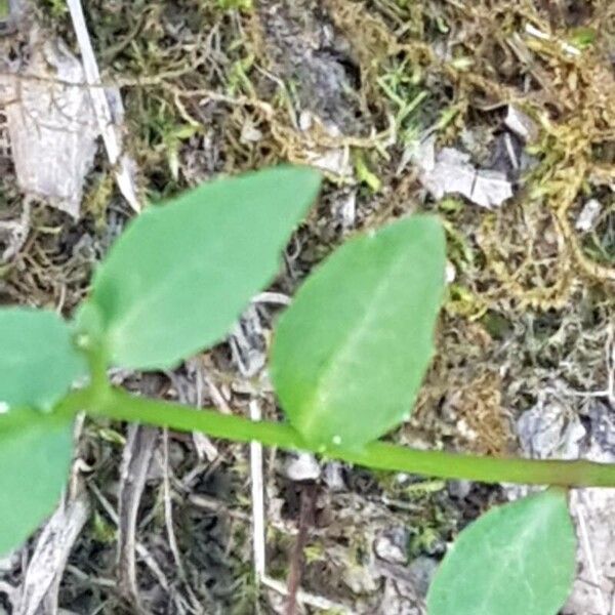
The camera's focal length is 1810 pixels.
the dead leaf fragment near [460, 176] distance from viewpoint - 18.1 cm
the dead leaf fragment near [460, 176] grip opening - 0.5 cm
true width of the white dry stem near [256, 498] - 0.1 cm
